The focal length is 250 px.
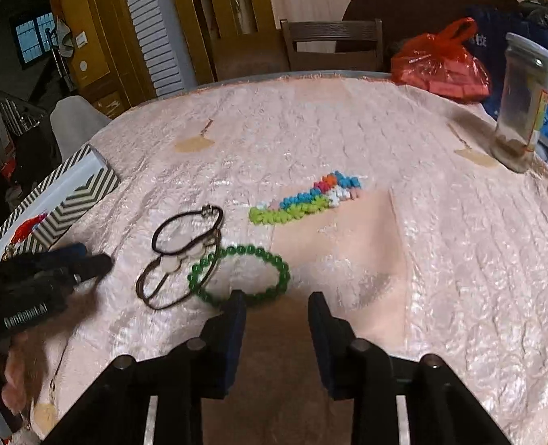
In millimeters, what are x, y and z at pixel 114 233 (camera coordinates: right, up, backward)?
(-169, -9, -223)

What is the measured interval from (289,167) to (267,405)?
0.210m

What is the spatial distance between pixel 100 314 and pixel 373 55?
3.521 ft

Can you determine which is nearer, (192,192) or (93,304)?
(93,304)

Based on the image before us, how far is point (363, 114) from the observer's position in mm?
321

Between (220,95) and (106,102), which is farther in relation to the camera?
(106,102)

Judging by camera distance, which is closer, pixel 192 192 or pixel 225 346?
pixel 225 346

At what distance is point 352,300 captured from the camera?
0.137 metres

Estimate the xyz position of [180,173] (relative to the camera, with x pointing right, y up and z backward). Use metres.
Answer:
(-0.111, 0.060, -0.278)

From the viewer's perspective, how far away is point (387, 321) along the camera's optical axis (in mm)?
125

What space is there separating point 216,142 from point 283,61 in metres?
0.803

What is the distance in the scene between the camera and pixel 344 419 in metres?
0.092

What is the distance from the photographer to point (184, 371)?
0.061m

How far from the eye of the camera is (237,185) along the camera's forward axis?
24.1 cm

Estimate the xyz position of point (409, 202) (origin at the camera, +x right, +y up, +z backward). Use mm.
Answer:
(115, 18, -187)

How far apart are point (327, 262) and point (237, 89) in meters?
0.491

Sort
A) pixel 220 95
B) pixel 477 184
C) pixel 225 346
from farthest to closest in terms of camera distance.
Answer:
pixel 220 95 → pixel 477 184 → pixel 225 346

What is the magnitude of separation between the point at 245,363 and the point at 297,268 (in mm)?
71

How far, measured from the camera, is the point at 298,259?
0.551ft

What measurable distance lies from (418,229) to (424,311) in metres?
0.068

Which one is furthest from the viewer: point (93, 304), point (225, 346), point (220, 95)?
point (220, 95)

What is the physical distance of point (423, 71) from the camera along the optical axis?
36.3cm

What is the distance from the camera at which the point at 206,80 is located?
1055 mm
